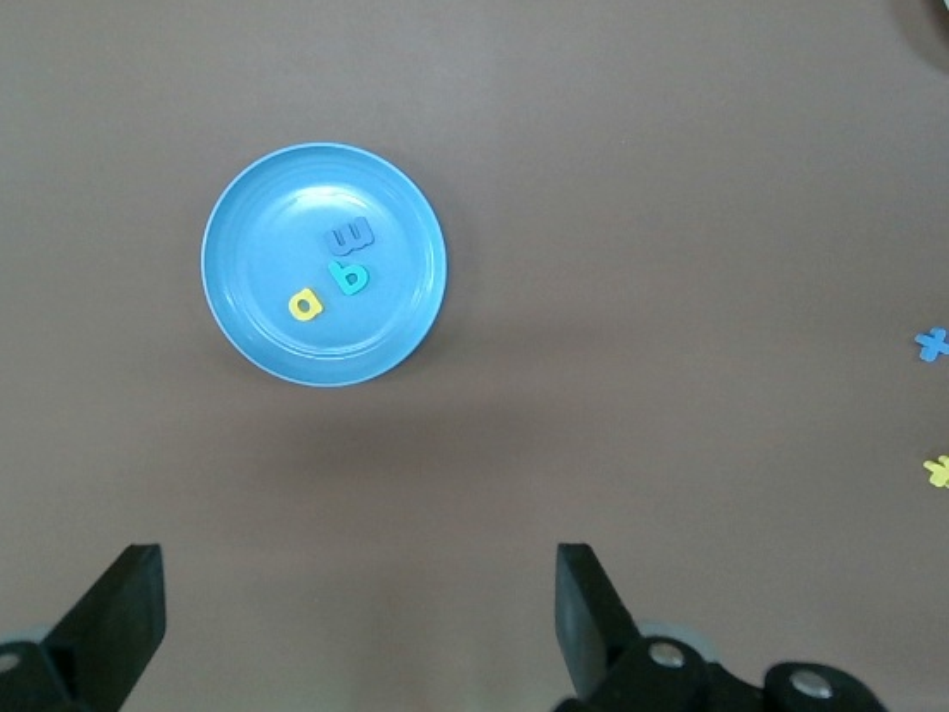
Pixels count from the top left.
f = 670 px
claw alignment to the blue plate seen at (324, 269) (centimeters; positive means right and up)	(-5.7, 5.9)
approach-axis distance from the fingertips to the blue plate seen at (324, 269) (centimeters)	39.6
